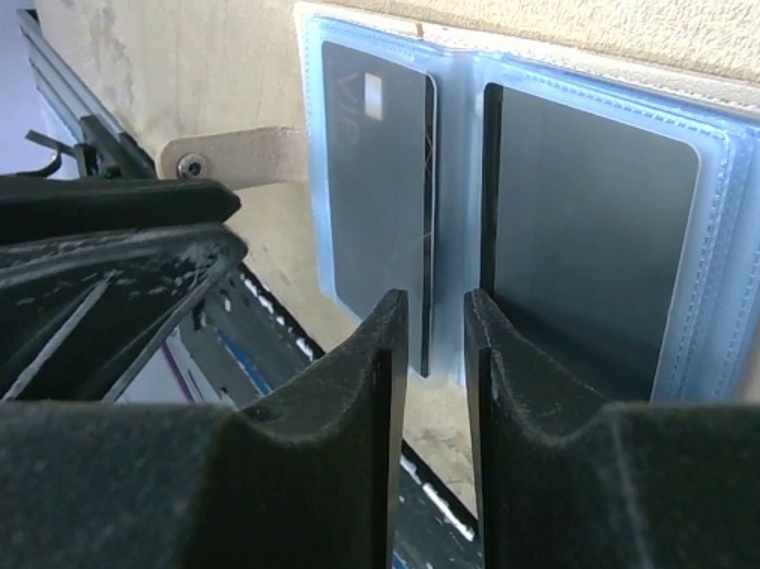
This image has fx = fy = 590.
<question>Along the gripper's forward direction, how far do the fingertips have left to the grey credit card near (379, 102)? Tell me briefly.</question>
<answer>Approximately 4.7 cm.</answer>
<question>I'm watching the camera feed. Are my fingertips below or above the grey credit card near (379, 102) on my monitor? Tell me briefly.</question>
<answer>The fingertips appear below the grey credit card near (379, 102) in the photo.</answer>
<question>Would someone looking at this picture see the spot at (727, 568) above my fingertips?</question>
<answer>No.</answer>
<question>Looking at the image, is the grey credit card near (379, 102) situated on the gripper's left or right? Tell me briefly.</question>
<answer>Left for the grey credit card near (379, 102).</answer>
